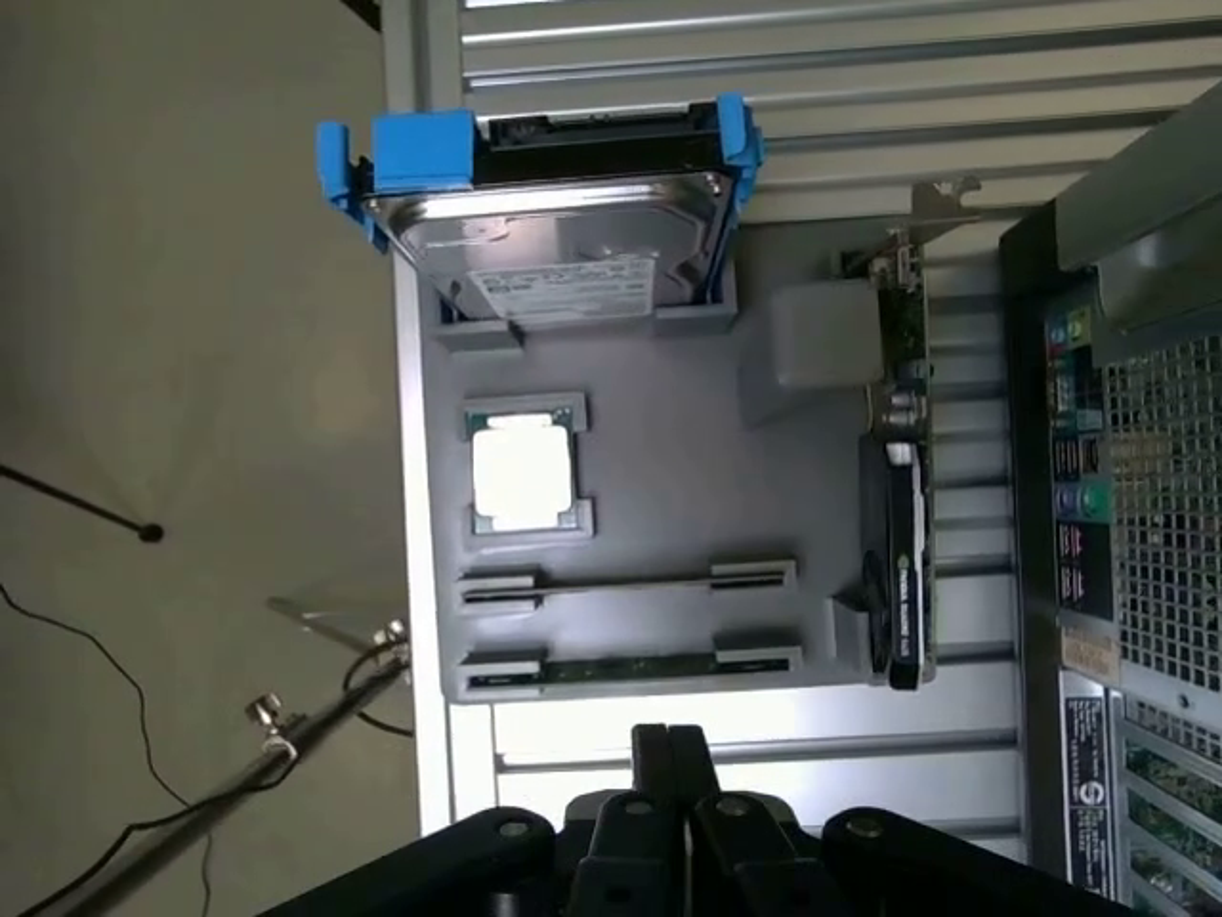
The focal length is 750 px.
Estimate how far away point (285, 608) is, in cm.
121.5
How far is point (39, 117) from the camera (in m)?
1.28
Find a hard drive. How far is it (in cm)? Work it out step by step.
Location: (541, 220)
Edge pixels: (364, 226), (741, 205)
Apparent size = sqrt((741 - 364)**2 + (226 - 205)**2) = 378 px
Actual size ~ 11.0 cm
Distance from the camera = focal length * actual size / apparent size = 750 * 11.0 / 378 = 21.8 cm
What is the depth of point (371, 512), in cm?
121.6
